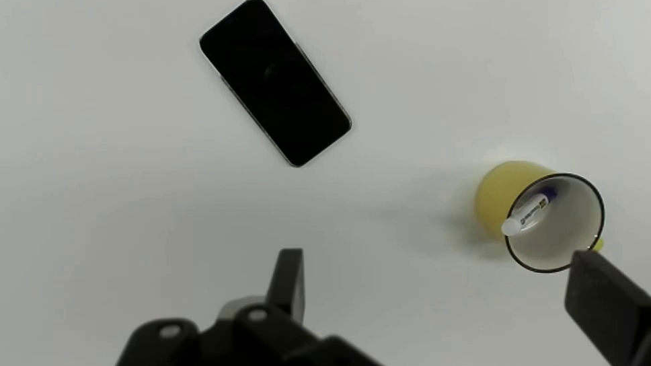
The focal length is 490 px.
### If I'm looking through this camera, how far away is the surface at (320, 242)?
Around 51.5 cm.

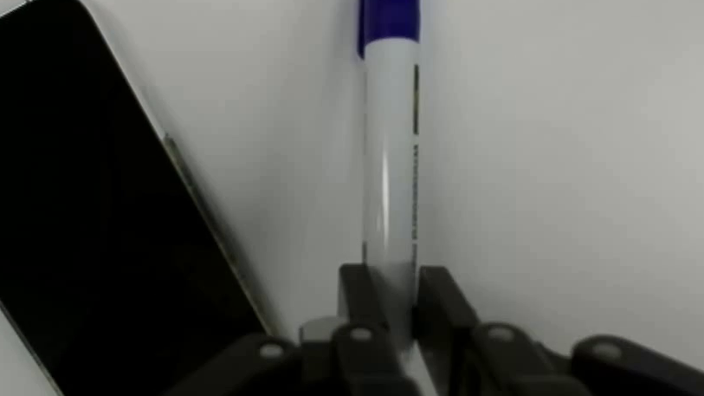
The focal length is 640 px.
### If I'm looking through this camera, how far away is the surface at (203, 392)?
Around 10.4 cm.

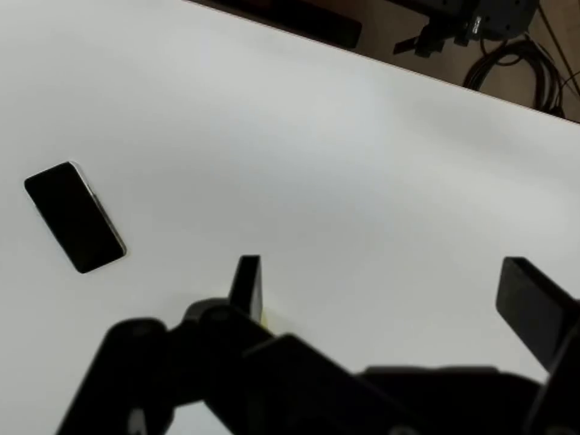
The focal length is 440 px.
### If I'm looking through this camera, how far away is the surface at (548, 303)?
Around 12.7 cm.

